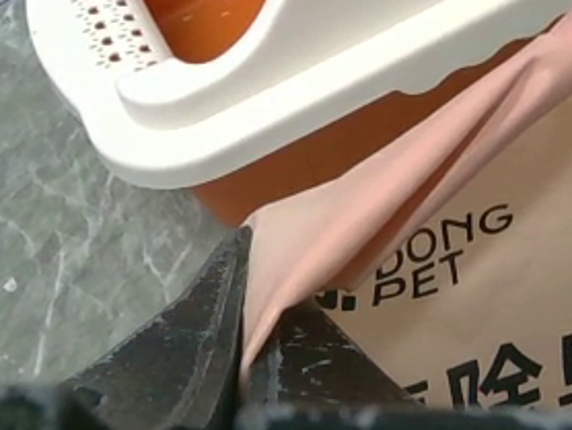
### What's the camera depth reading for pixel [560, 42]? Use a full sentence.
From the lens, pixel [560, 42] is about 11.2cm away.

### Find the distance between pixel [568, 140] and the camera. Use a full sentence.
The z-distance from the camera to pixel [568, 140] is 14.7cm.

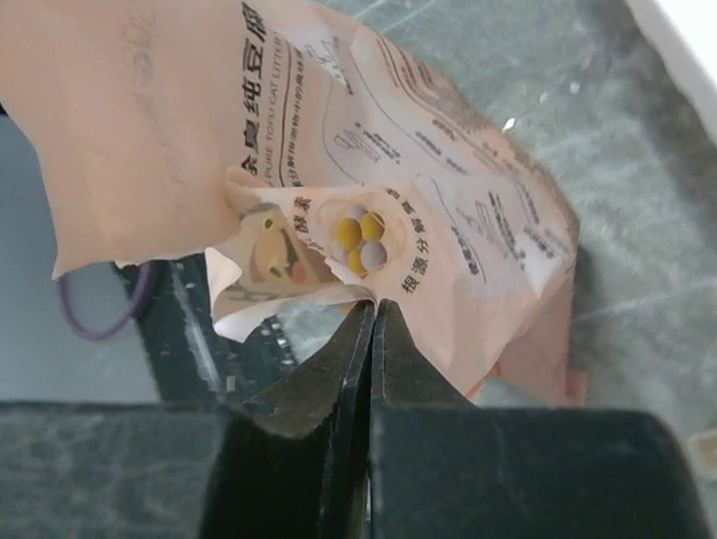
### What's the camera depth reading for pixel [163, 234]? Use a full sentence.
From the lens, pixel [163, 234] is about 12.2cm away.

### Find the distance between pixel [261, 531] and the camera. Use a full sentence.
The z-distance from the camera to pixel [261, 531] is 4.4cm.

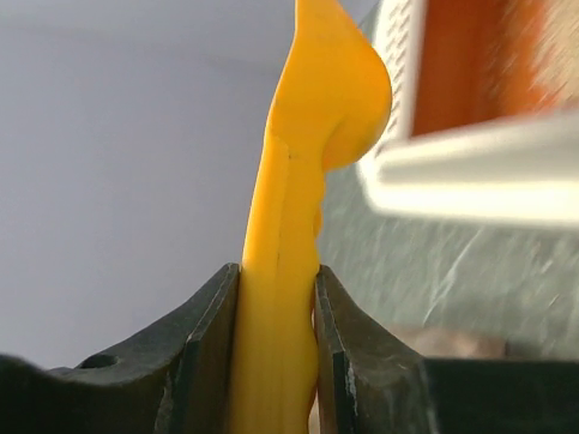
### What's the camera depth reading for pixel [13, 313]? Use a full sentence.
From the lens, pixel [13, 313] is about 73.2cm away.

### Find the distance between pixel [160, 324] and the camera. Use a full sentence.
The z-distance from the camera to pixel [160, 324] is 9.7cm.

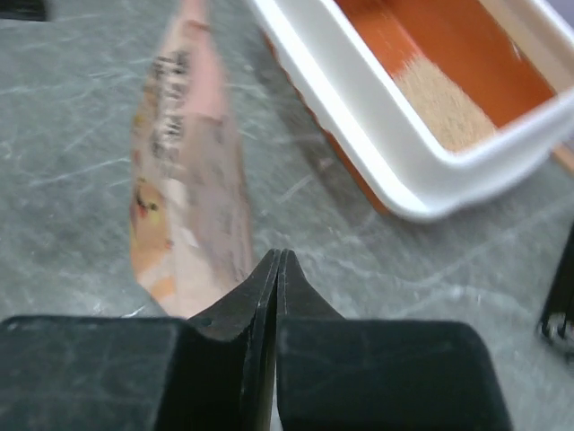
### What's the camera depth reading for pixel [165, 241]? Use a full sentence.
From the lens, pixel [165, 241] is about 29.1cm away.

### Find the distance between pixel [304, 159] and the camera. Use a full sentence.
The z-distance from the camera to pixel [304, 159] is 46.6cm.

